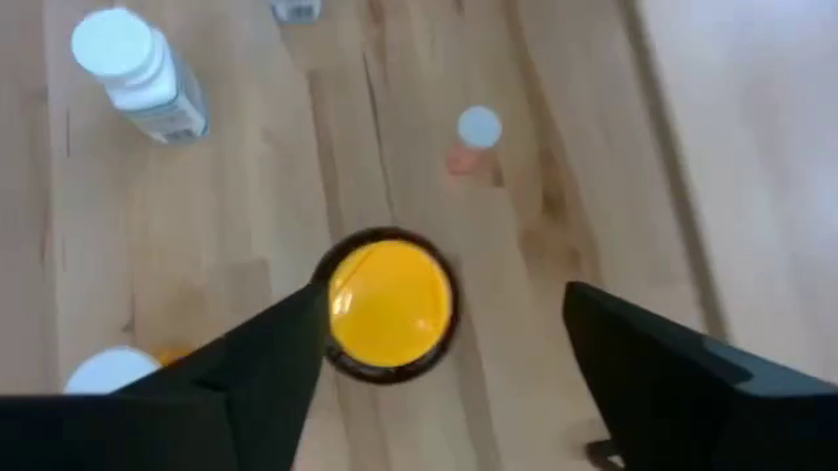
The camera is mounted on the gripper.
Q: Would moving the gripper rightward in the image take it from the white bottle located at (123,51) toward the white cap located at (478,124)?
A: Yes.
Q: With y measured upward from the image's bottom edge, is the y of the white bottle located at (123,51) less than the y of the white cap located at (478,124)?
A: No.
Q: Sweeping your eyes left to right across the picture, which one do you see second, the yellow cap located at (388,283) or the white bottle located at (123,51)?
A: The yellow cap.
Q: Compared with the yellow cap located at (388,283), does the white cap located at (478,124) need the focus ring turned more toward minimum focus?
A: No.
